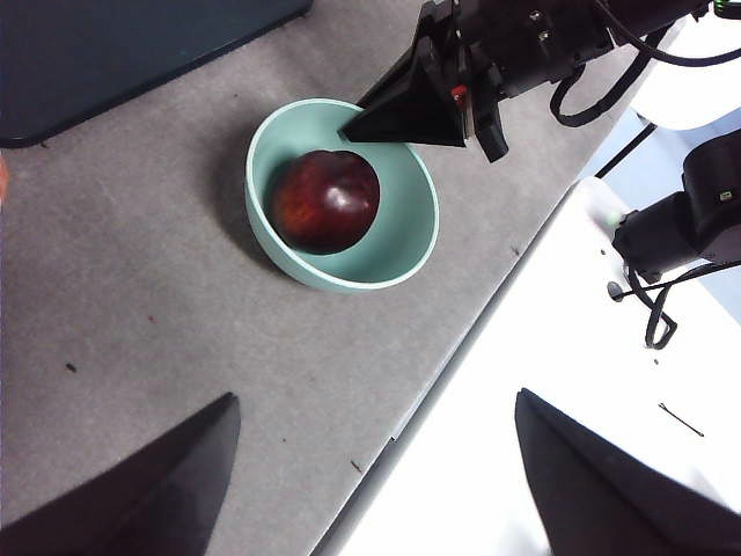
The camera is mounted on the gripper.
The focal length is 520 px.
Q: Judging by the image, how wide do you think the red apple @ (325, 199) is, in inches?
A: Something like 2.5 in.
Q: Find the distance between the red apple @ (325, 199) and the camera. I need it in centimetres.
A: The depth is 29.0 cm.
